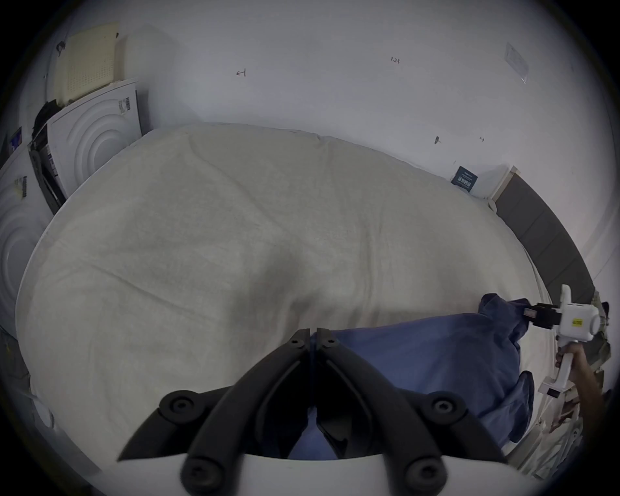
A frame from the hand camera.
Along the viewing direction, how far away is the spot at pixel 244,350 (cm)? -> Around 18.0 centimetres
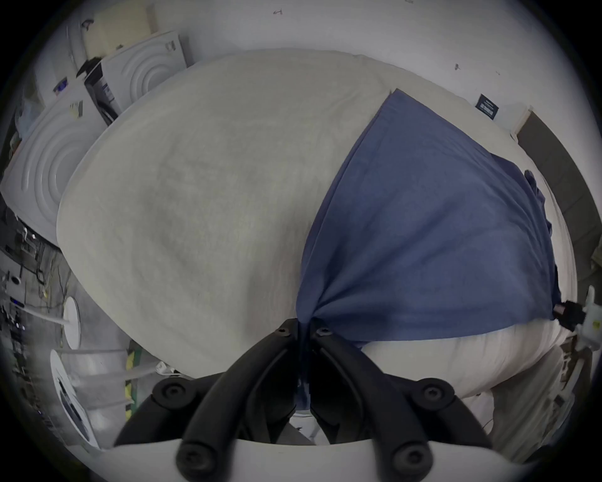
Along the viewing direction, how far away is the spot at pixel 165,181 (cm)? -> Around 15.7 centimetres
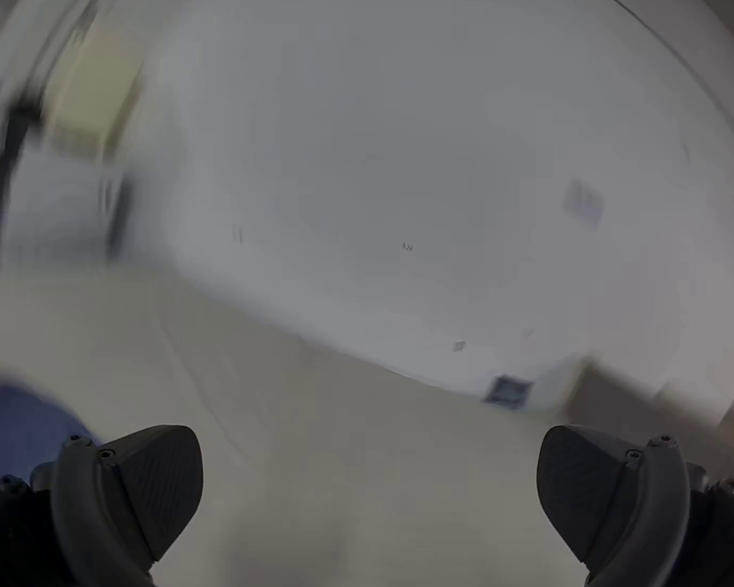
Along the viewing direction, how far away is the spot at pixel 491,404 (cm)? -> Around 108.4 centimetres
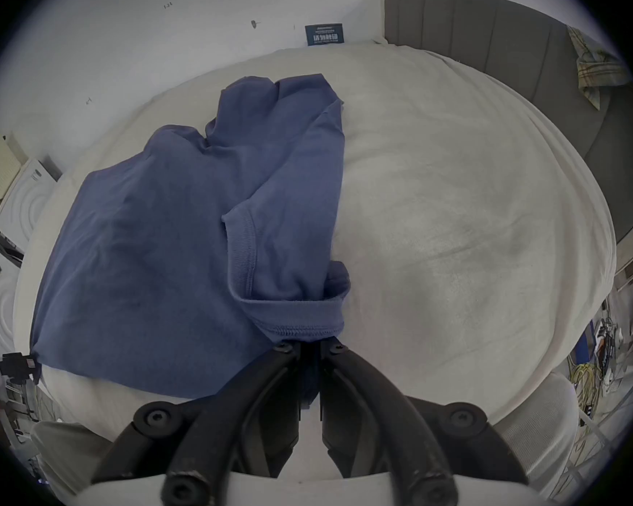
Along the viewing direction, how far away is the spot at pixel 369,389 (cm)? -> Around 6.2 centimetres
